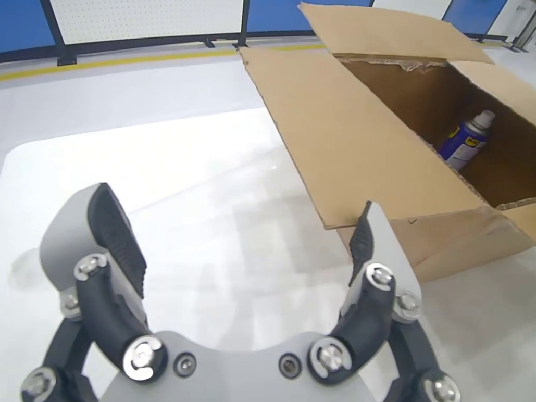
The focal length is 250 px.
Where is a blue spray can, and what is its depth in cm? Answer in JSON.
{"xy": [466, 138], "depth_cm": 33.0}
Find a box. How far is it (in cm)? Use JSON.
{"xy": [366, 144], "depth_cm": 18.9}
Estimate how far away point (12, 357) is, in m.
0.205
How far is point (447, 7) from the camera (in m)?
2.825
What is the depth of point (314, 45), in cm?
251.8
